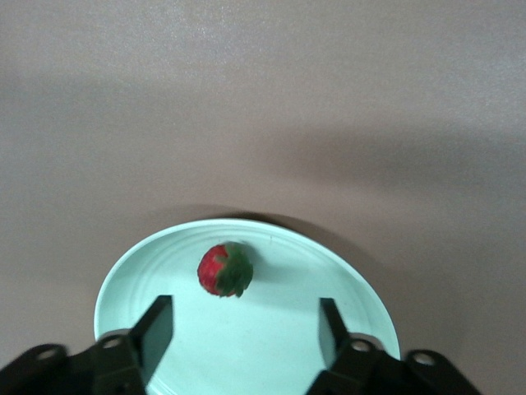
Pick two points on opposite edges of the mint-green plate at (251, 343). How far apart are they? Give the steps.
Physical size ≈ 18.1 cm
Edge pixels: (96, 306), (384, 306)
Apparent size = 384 - 96 = 288 px
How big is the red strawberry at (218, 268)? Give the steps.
Physical size ≈ 3.3 cm
Edge pixels: (198, 267), (252, 270)
Apparent size = √((252 - 198)² + (270 - 267)²) = 54 px
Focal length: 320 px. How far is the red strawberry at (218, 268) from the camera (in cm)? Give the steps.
Depth = focal length · physical size / apparent size = 320 · 3.3 / 54 = 19.6 cm
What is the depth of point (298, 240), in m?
0.182
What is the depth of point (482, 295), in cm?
19.6
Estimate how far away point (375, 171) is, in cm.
18.1
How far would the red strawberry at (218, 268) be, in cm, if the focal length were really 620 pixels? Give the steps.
Depth = focal length · physical size / apparent size = 620 · 3.3 / 54 = 37.9 cm
